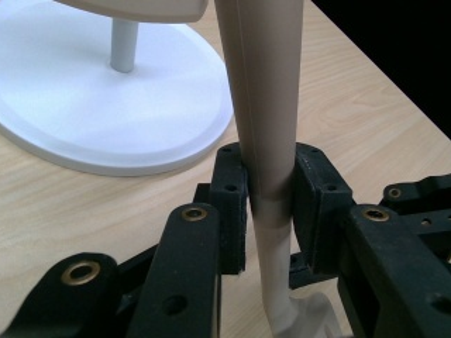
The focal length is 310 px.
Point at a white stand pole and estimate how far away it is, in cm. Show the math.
Pixel: (124, 28)
Edge pixels: (112, 45), (136, 46)
Span in the image = √((136 - 112)² + (46 - 45)²) = 24 px
Actual span ≈ 1.8 cm
Depth = focal length × actual span / span in the image = 310 × 1.8 / 24 = 23.2 cm
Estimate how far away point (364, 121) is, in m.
0.396
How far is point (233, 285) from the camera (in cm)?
20.7
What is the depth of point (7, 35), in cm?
23.0
